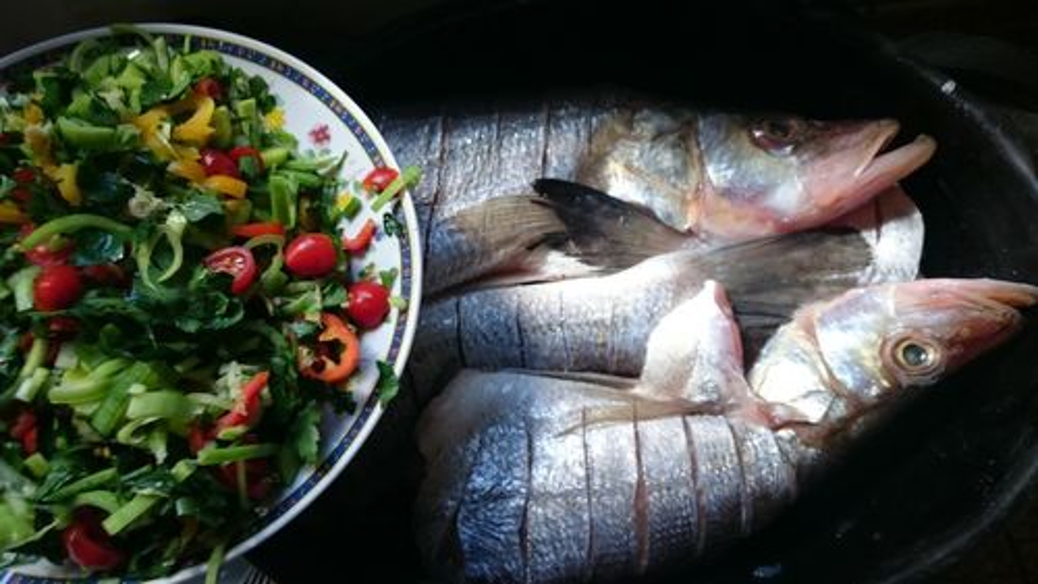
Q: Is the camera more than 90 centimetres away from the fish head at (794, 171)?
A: No
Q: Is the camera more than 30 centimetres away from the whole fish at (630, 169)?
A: Yes
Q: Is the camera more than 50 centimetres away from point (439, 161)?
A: Yes
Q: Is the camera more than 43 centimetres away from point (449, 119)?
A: Yes
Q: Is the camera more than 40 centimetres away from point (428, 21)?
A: Yes
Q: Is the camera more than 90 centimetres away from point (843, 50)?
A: No
